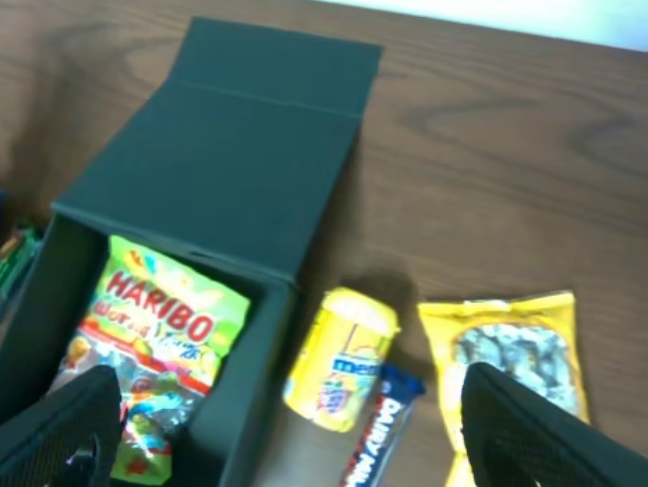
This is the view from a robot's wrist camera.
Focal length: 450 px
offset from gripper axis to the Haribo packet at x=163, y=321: left by 10.1 centimetres, down by 14.9 centimetres
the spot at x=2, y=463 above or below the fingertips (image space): below
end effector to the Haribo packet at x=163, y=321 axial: 23.6 centimetres
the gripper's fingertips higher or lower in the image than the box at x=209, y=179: lower
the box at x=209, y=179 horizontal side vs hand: left
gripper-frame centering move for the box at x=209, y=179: left by 6.1 centimetres, down by 4.0 centimetres
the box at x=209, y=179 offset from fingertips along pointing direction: 27.5 centimetres
